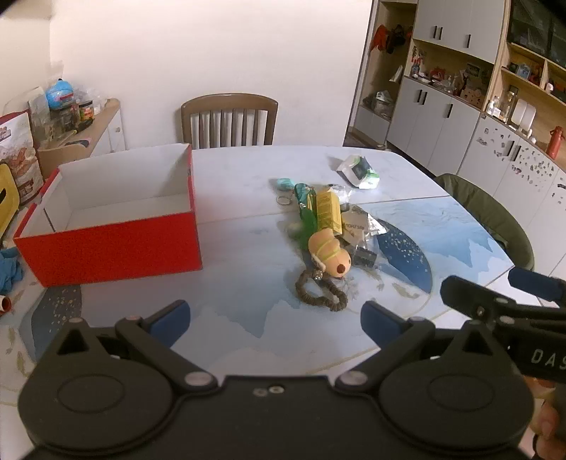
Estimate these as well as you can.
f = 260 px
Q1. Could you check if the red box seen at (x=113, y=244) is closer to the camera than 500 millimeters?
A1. yes

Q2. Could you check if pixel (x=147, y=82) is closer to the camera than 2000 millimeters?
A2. yes

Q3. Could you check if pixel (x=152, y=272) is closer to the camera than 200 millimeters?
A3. no

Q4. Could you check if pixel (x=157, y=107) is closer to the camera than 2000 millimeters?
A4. yes

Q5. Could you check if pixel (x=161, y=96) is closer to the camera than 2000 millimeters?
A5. yes

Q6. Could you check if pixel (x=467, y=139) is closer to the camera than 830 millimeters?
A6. no

